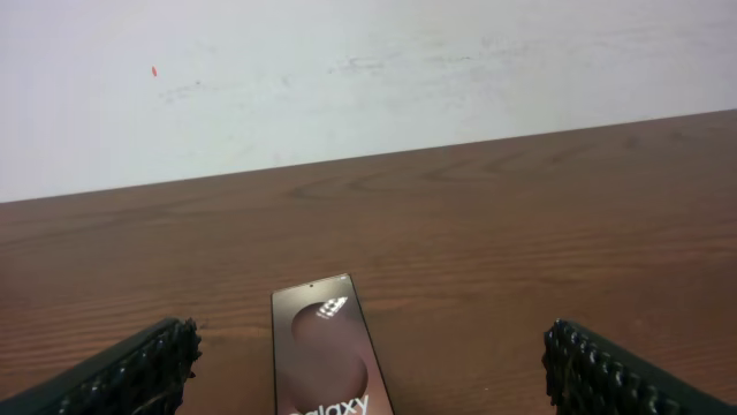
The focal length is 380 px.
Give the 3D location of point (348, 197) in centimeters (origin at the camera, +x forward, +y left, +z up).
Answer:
(51.2, 3.1, 1.4)

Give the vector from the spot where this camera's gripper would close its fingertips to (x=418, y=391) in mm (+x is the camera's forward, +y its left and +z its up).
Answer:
(169, -35, -97)

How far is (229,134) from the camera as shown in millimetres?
580

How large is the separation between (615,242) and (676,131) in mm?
393

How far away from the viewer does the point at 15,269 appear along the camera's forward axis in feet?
1.39

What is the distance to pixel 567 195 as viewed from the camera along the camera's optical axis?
0.48 metres

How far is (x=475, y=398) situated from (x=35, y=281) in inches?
18.20

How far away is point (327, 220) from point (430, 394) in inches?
9.97

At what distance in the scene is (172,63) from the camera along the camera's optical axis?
0.52 meters

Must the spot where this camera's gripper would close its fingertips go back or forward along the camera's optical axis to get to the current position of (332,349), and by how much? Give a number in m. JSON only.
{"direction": "forward", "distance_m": 0.192}

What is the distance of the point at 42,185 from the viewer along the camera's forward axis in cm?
57.5

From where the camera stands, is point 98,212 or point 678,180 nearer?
point 678,180

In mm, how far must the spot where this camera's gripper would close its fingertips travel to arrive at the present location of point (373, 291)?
262

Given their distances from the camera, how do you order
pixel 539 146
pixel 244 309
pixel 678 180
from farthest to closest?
pixel 539 146 → pixel 678 180 → pixel 244 309

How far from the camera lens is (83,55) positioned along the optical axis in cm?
50.2

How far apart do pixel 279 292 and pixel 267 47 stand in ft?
1.19

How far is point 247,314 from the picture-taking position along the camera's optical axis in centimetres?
34.0

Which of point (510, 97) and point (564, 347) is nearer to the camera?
point (564, 347)

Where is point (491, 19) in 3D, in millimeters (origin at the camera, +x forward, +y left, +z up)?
(557, -180, 283)

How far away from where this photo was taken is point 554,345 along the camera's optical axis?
95 mm

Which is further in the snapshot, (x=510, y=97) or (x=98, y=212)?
(x=510, y=97)

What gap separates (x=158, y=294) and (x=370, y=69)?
0.41 meters

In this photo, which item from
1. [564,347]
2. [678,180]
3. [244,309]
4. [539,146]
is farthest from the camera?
[539,146]

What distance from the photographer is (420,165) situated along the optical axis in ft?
1.91

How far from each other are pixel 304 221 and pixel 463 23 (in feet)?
1.23

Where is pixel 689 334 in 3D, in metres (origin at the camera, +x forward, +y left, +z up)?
(0.286, -0.246, -0.098)

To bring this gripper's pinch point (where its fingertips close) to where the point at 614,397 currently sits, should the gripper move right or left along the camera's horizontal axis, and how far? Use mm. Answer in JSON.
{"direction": "right", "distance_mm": 49}
